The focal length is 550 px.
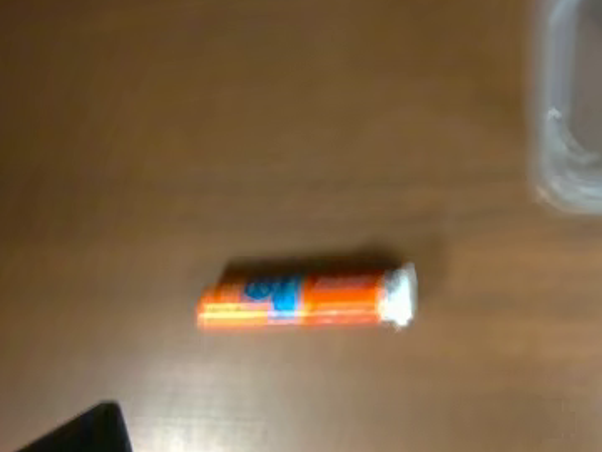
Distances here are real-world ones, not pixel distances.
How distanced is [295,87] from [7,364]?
1.055 feet

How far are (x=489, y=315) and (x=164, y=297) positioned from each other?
0.743ft

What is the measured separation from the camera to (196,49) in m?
0.366

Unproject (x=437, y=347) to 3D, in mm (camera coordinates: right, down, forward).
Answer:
(89, 79, 343)

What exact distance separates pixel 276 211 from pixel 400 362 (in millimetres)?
129

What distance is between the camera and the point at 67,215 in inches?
16.49

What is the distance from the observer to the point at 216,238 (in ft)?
1.252

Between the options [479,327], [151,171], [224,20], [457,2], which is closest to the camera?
[457,2]

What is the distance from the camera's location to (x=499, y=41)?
0.990 feet

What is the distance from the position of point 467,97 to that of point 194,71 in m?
0.177

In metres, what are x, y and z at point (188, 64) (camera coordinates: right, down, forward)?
(-0.072, -0.105, 0.369)

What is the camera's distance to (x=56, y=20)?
0.397m

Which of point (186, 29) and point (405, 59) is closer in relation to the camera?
point (405, 59)

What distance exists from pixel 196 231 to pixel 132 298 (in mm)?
74

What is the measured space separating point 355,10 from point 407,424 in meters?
0.268

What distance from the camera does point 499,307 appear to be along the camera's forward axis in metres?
0.325

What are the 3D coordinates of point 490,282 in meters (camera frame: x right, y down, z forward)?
(0.118, 0.035, 0.324)

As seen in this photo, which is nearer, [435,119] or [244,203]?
[435,119]

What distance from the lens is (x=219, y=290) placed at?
14.38 inches

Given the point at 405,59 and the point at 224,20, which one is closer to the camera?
the point at 405,59

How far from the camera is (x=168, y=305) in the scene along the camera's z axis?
40.3 centimetres

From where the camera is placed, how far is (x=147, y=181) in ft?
1.286

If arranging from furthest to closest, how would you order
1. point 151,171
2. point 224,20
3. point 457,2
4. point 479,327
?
1. point 151,171
2. point 224,20
3. point 479,327
4. point 457,2
